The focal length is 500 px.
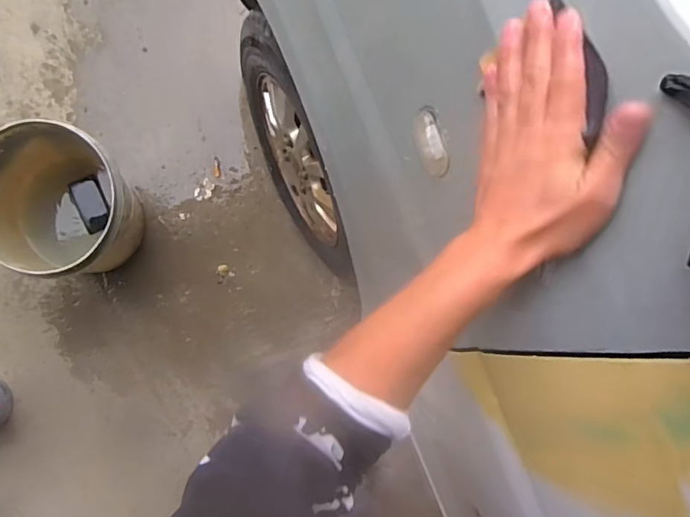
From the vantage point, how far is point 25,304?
3.995ft

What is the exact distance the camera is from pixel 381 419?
1.150ft

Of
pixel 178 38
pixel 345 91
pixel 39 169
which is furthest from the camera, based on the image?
pixel 178 38

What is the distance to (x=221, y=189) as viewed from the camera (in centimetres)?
134.6

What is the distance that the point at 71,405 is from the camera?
4.105 ft

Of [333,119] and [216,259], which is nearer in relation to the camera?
[333,119]

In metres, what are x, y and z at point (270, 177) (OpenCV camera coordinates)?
(-0.208, -0.214, 1.371)

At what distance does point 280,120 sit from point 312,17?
39.5cm

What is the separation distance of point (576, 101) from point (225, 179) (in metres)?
1.107

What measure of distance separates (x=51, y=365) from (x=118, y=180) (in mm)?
603

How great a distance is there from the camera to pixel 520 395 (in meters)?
0.497

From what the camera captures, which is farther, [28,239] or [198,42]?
[198,42]

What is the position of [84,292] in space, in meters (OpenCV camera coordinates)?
(-0.704, 0.091, 1.259)

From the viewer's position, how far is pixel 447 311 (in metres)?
0.365

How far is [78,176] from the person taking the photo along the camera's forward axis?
44.96 inches

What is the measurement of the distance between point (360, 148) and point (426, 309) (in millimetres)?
305

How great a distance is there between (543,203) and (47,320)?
1.289 m

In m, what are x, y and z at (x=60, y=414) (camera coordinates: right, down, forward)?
(-0.788, 0.430, 1.241)

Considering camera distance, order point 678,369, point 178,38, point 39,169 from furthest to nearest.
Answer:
point 178,38, point 39,169, point 678,369

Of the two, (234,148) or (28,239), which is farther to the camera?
(234,148)

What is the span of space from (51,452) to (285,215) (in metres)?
0.930

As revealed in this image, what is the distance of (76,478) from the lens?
124.9 cm

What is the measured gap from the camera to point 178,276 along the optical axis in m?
1.311
